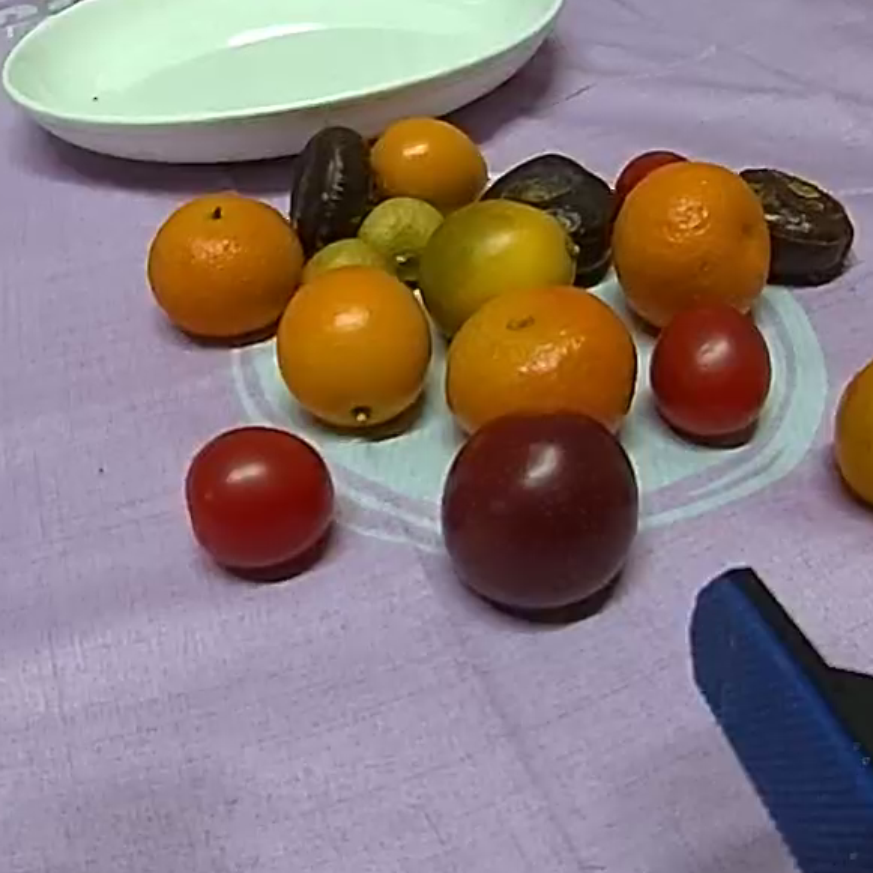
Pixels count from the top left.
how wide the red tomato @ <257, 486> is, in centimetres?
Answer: 2.9
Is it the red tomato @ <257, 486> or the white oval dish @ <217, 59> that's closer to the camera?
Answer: red tomato
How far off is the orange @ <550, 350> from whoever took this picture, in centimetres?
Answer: 18.9
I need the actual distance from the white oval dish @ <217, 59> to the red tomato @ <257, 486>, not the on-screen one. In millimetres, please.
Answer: 302
